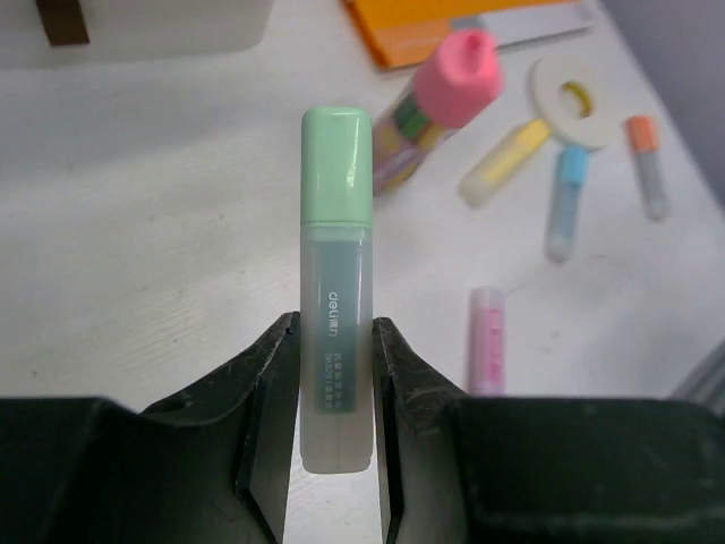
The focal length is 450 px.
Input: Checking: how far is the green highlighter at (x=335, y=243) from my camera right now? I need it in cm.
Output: 13.8 centimetres
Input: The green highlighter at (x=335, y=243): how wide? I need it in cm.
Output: 2.2 centimetres
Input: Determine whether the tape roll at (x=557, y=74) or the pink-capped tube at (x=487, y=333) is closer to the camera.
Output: the pink-capped tube
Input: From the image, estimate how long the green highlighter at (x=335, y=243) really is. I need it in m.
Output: 0.114 metres
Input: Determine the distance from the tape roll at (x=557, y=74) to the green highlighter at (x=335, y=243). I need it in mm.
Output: 428 millimetres
